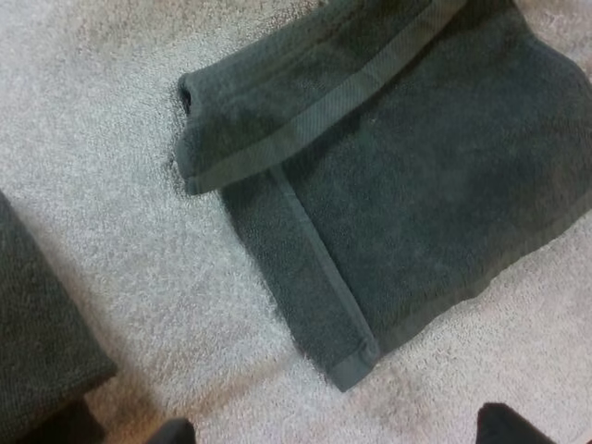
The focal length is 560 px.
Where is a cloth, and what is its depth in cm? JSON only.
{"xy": [391, 159], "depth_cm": 34.2}
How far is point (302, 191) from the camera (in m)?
0.327
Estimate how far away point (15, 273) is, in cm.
22.9
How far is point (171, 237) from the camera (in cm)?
31.3
